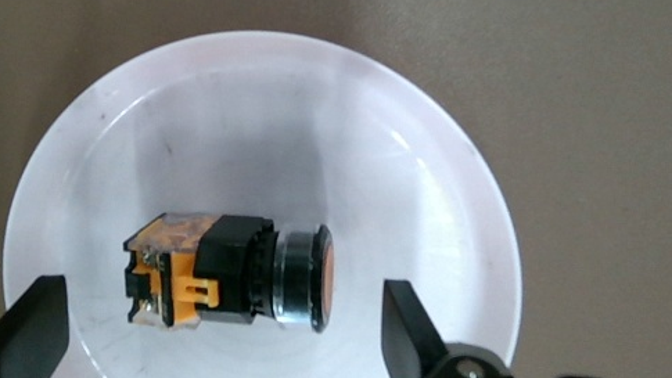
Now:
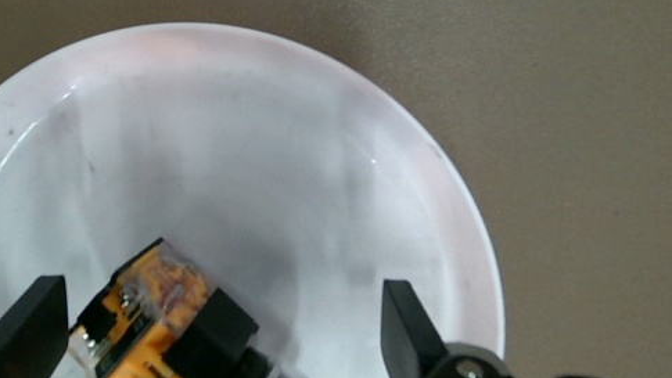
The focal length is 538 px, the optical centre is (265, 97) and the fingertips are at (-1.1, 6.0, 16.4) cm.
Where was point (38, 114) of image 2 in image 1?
[124, 104]
